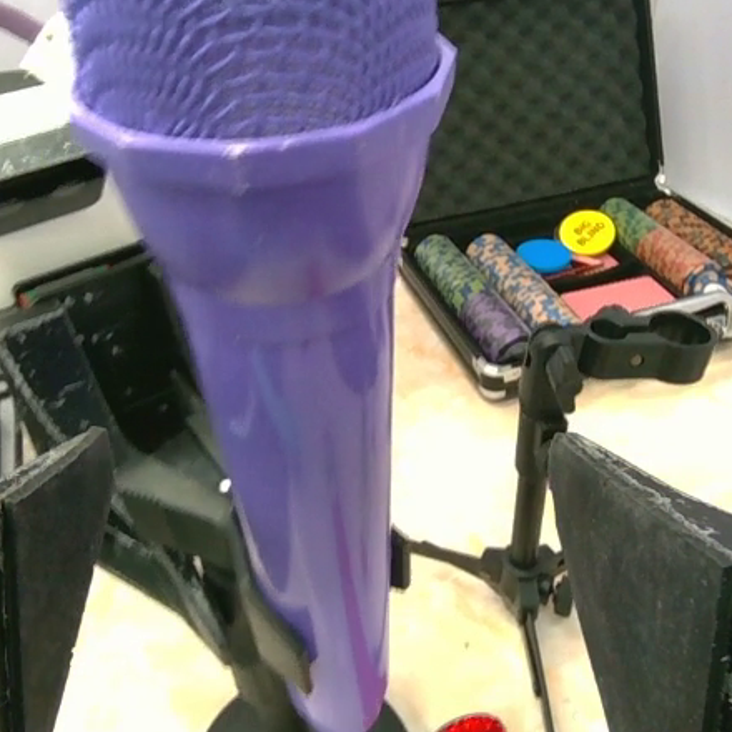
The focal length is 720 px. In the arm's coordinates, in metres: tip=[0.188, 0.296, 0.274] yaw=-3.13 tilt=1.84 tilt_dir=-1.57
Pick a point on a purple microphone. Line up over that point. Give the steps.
Purple microphone: at (263, 55)
Spot straight below the gripper: (351, 685)
Error right in the picture ~ -0.002 m
Error up in the picture ~ -0.024 m (measured parallel to the ground, though from here the point appears above the landing spot)
Picture right, in the arm's axes = (cos(yaw), sin(yaw)) = (cos(-3.13), sin(-3.13)) = (-1.000, -0.012)
Picture up, in the arm's axes = (-sin(yaw), cos(yaw)) = (0.012, -1.000)
Move = error right * picture right + error up * picture up = -0.002 * (-1.000, -0.012) + (-0.024) * (0.012, -1.000) = (0.002, 0.024) m
Target = tip + move = (0.188, 0.296) + (0.002, 0.024) = (0.190, 0.320) m
Distance to move = sqrt(0.002**2 + 0.024**2) = 0.024 m
Lined up already (within 0.02 m)? 0.024 >= 0.02, so no
